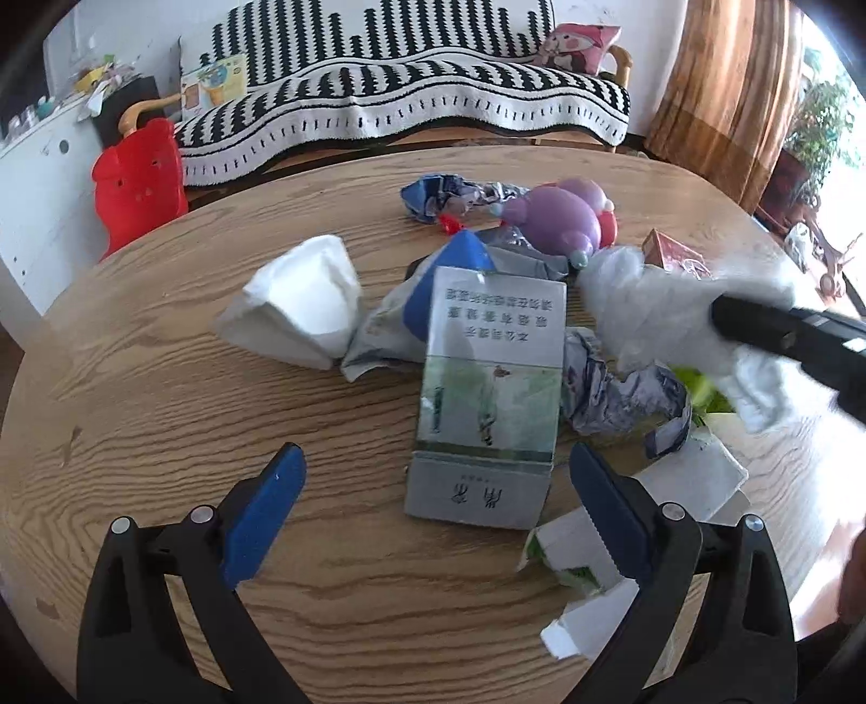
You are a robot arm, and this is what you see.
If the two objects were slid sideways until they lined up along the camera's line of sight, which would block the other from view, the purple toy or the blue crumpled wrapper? the purple toy
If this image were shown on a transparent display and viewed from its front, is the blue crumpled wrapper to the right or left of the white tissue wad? right
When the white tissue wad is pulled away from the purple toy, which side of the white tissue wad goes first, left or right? left
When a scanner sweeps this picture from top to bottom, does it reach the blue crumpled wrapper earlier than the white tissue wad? yes
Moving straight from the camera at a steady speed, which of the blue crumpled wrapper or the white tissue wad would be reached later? the blue crumpled wrapper
